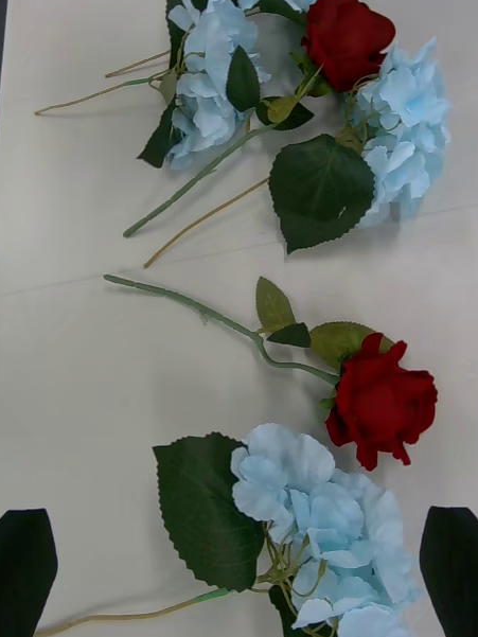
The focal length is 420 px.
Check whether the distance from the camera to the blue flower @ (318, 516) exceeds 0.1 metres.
yes
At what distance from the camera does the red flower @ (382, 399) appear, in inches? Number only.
10.6
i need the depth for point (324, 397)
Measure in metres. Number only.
0.346
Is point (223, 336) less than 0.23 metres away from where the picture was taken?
no
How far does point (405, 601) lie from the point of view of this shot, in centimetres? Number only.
24.2
